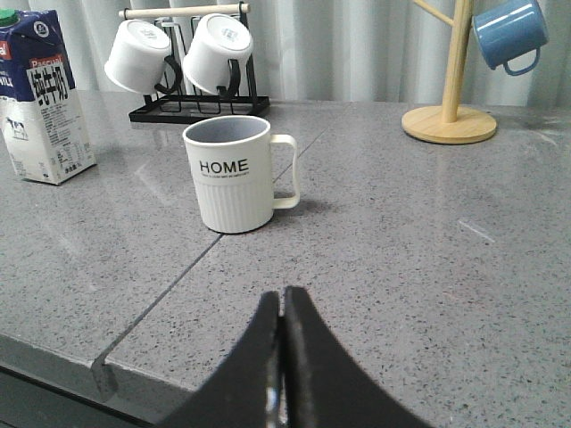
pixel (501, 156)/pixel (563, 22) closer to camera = Pixel (501, 156).
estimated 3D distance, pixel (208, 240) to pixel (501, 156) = 36.9 centimeters.
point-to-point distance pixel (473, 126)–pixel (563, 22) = 22.6 centimeters.
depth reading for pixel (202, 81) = 68.0 centimeters.
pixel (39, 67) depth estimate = 51.4 centimeters.
